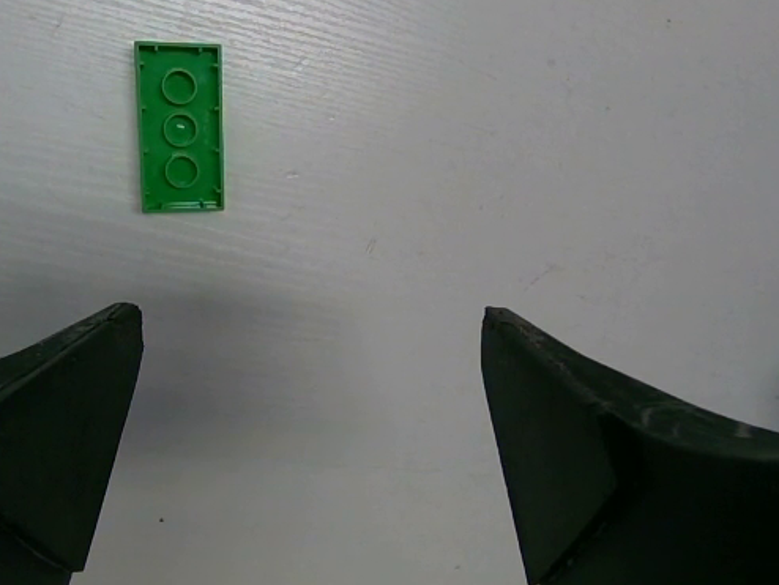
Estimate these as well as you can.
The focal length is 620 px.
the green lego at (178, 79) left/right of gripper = left
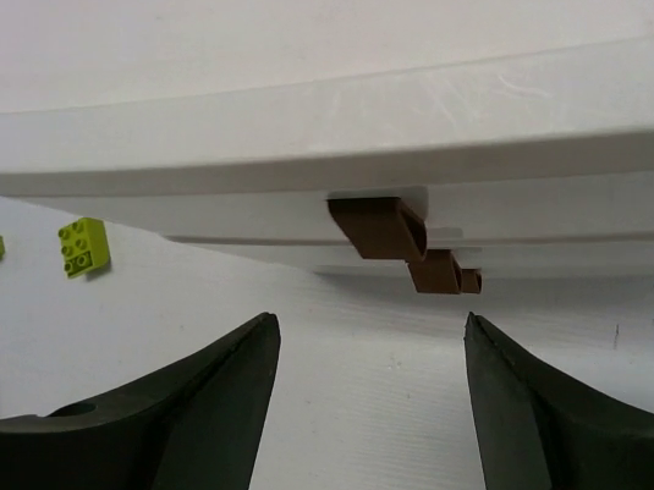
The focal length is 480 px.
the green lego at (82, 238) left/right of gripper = left
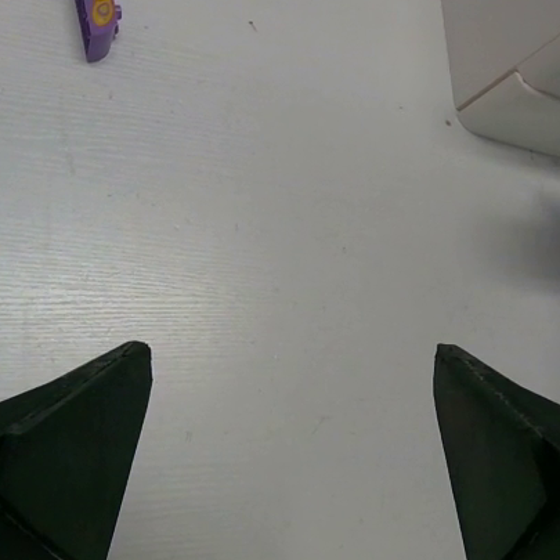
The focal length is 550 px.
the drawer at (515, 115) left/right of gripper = right
